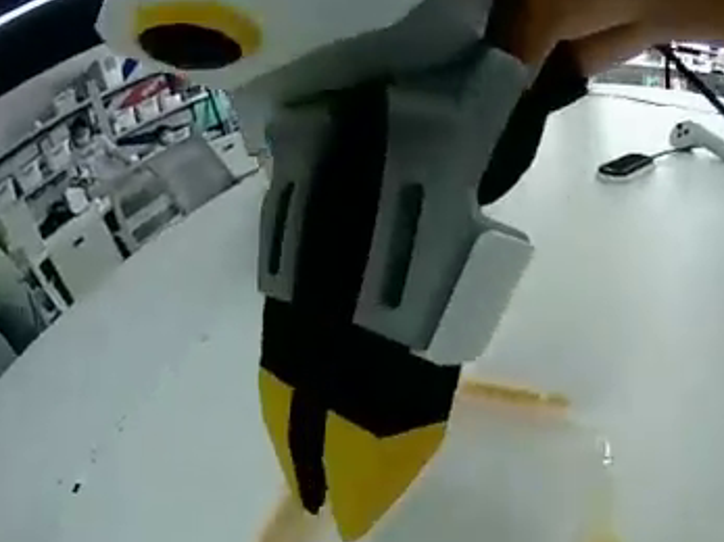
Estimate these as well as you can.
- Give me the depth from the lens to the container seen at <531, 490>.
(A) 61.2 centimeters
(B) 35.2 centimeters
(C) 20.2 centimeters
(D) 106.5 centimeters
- C
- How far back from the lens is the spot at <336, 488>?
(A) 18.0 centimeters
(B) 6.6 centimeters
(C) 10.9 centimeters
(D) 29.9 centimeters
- C
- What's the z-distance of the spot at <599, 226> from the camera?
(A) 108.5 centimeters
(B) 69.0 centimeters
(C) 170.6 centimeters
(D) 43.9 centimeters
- D
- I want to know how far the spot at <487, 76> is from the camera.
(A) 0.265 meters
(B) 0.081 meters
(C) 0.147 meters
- B
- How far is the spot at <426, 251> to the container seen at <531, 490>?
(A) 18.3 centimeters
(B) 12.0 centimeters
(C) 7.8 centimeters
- A
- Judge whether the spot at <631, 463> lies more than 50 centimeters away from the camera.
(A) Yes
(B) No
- B
